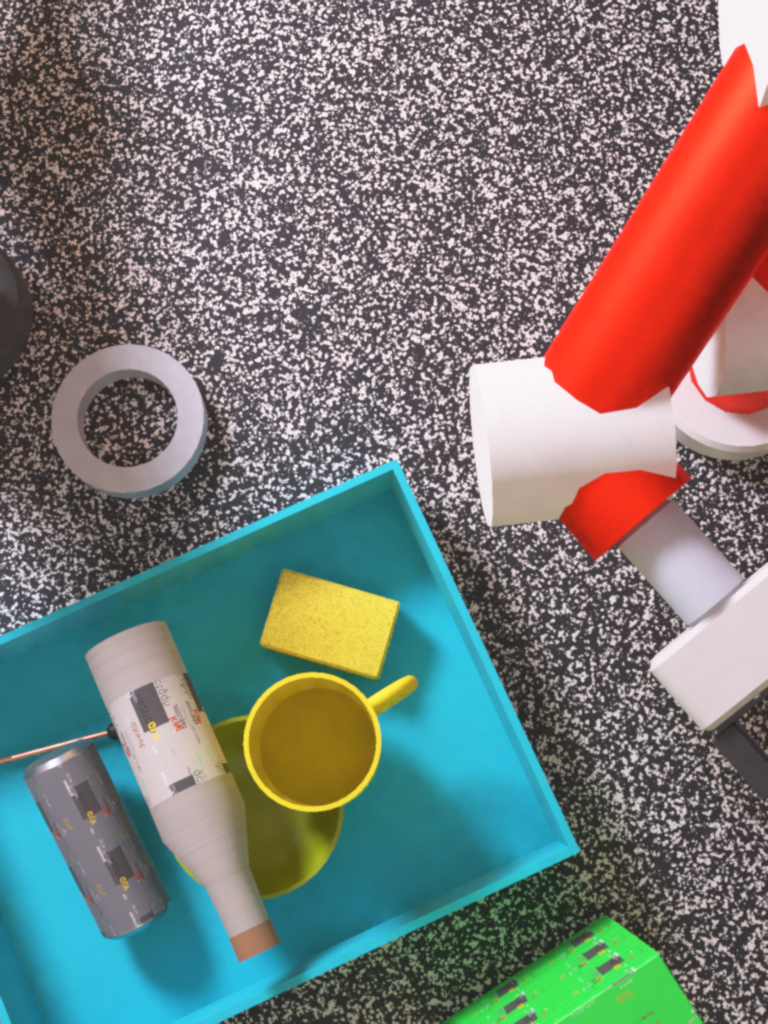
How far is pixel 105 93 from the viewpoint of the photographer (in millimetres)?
1136

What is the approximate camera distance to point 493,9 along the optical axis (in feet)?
3.765

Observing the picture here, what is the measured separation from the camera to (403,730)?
1.047 metres

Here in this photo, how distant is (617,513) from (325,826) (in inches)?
13.09

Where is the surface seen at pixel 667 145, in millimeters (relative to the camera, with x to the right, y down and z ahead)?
(226, -292, 1128)

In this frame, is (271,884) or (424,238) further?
(424,238)

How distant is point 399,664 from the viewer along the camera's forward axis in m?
1.055

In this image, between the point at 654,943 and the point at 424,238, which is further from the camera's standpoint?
the point at 424,238

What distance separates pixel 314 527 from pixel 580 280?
0.936 ft

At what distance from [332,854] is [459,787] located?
0.105 metres

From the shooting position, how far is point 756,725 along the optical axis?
105.0cm

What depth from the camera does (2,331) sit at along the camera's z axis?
106.6cm

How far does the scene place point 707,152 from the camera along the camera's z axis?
2.588ft

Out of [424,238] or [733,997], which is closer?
[733,997]

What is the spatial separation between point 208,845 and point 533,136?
604 millimetres

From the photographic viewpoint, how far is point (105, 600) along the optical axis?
1001mm

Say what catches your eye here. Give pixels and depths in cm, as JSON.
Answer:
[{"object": "mug", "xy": [317, 739], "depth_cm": 99.7}, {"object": "bottle", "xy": [183, 774], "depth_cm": 93.7}]

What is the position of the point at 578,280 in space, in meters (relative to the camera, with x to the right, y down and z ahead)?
(0.153, -0.182, 1.109)
